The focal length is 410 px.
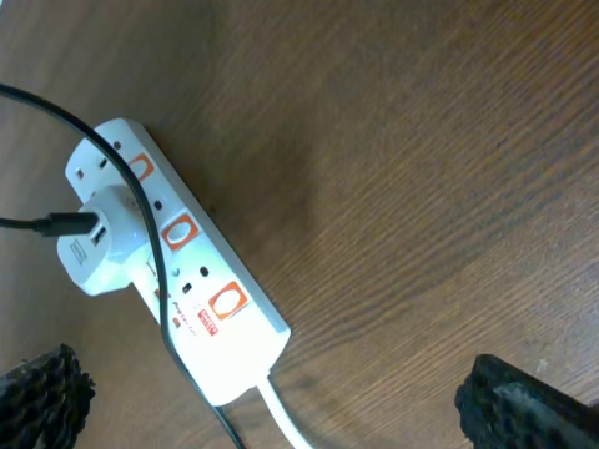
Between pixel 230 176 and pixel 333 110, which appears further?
pixel 230 176

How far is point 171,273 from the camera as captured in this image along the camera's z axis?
25.7 cm

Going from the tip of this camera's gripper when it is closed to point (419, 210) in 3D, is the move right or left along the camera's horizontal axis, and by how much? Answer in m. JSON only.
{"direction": "right", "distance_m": 0.071}

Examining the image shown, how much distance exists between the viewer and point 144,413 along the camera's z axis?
305 millimetres

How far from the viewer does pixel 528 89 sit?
0.669 feet

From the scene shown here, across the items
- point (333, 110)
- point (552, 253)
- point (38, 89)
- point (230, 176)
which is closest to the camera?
point (552, 253)

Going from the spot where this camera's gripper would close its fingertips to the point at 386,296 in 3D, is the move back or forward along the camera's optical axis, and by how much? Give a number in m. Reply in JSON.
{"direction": "forward", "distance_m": 0.138}

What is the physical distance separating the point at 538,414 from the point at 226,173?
22.8 cm

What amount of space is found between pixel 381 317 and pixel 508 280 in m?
0.069

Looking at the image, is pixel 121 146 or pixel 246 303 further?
pixel 121 146

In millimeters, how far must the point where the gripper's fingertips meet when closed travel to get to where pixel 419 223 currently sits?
152

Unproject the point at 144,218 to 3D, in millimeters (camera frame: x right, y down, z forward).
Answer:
(-94, -3, 241)

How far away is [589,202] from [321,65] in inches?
6.19

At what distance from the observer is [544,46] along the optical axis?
0.658ft

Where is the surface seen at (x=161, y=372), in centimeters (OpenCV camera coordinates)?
(-10.3, 11.1, 29.7)

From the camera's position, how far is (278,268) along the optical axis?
0.258m

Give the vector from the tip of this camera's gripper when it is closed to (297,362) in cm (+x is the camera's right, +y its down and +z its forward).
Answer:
(0.4, 5.2, 16.0)

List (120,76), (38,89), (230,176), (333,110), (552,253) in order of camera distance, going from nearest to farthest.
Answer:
(552,253) → (333,110) → (230,176) → (120,76) → (38,89)

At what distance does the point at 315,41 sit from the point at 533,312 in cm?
19.2

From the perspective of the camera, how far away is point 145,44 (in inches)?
11.65

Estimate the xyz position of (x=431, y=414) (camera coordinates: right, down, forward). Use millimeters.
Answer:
(72, 105, 226)

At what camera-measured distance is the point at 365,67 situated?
0.768 ft

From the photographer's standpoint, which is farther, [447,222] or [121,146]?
[121,146]

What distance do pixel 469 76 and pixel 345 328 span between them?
0.155m

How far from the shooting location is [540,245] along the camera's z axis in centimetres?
20.4

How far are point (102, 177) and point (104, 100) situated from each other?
0.251 ft

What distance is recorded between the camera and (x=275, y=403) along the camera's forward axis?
24.6 cm
